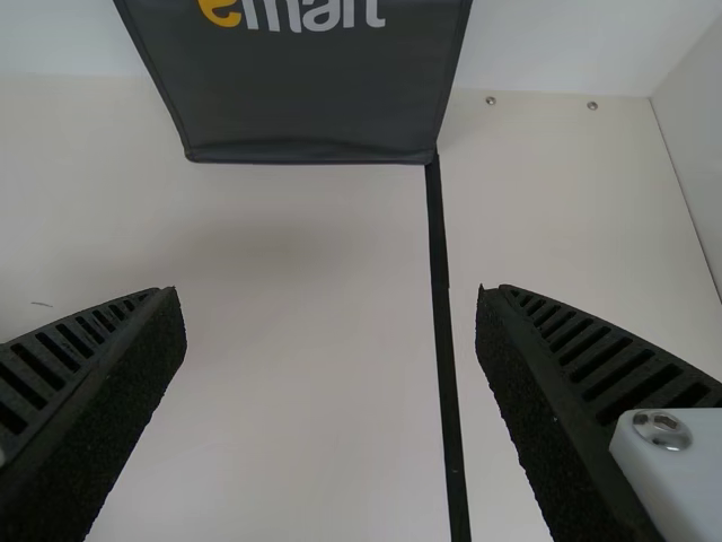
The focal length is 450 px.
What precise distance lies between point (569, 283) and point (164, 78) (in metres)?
0.465

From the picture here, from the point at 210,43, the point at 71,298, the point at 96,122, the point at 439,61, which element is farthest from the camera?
the point at 96,122

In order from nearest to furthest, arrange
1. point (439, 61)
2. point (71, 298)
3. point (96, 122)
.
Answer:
point (439, 61)
point (71, 298)
point (96, 122)

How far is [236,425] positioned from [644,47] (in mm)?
640

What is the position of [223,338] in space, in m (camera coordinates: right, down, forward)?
(-0.137, 0.067, 0.439)

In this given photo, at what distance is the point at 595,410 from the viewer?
7.3 centimetres

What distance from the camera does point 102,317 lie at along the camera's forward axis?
9.6cm

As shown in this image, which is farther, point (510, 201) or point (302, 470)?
point (510, 201)

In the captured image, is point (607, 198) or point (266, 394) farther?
point (607, 198)

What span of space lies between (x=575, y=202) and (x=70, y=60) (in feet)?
2.150

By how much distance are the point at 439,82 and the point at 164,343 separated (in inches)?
15.86

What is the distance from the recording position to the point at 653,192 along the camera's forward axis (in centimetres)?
54.2

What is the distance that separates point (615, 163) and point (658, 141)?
0.258ft

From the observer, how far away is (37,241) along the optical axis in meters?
0.474

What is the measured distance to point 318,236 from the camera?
49.2 centimetres

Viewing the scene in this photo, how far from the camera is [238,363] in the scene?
0.430 metres

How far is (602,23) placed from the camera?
0.514 meters

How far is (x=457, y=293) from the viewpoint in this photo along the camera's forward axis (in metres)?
0.472

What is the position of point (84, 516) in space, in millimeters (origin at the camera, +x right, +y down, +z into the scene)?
(-46, 41, 73)

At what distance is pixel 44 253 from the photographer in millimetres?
469

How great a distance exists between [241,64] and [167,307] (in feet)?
1.163

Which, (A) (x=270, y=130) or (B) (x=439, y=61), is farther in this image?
(A) (x=270, y=130)

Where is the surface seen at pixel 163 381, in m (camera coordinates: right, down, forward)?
(-0.047, 0.026, 0.103)
